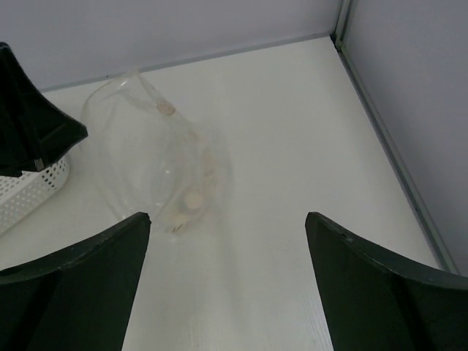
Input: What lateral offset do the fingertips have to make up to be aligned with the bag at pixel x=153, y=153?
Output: Left 15 cm.
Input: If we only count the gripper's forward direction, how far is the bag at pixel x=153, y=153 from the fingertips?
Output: Approximately 31 cm.
